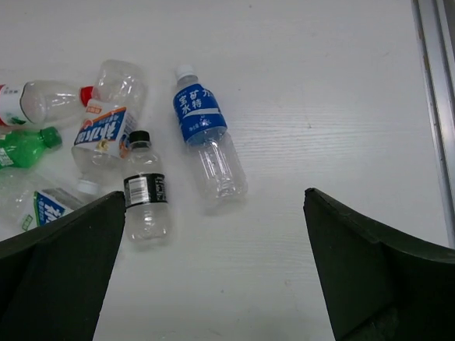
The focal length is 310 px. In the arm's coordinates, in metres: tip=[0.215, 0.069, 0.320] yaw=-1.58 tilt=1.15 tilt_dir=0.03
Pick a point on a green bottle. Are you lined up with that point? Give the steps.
Green bottle: at (18, 148)
Where the gripper would land if lowered vertically: (238, 227)
Offset right in the image ≈ -0.317 m
Offset up in the image ≈ 0.112 m
Image right, in the arm's axes = (cos(yaw), sin(yaw)) = (cos(-1.58), sin(-1.58)) = (-0.009, -1.000)
Image up, in the arm's axes = (-sin(yaw), cos(yaw)) = (1.000, -0.009)
Move = offset right · image right + offset up · image up = -0.317 · (-0.009, -1.000) + 0.112 · (1.000, -0.009) = (0.115, 0.316) m
New position = tip + move = (0.215, 0.069) + (0.115, 0.316) = (0.330, 0.385) m
Distance to move = √(0.115² + 0.316²) = 0.336 m
Lined up (within 0.02 m)? 0.336 ≥ 0.02, so no
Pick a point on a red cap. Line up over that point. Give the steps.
Red cap: at (86, 92)
Where the gripper would land if lowered vertically: (238, 227)
Offset right in the image ≈ -0.222 m
Offset up in the image ≈ 0.196 m
Image right, in the arm's axes = (cos(yaw), sin(yaw)) = (cos(-1.58), sin(-1.58)) = (-0.009, -1.000)
Image up, in the arm's axes = (-sin(yaw), cos(yaw)) = (1.000, -0.009)
Move = offset right · image right + offset up · image up = -0.222 · (-0.009, -1.000) + 0.196 · (1.000, -0.009) = (0.198, 0.220) m
New position = tip + move = (0.215, 0.069) + (0.198, 0.220) = (0.413, 0.289) m
Distance to move = √(0.198² + 0.220²) = 0.296 m
Lined up before the move (within 0.02 m)? 0.296 ≥ 0.02, so no
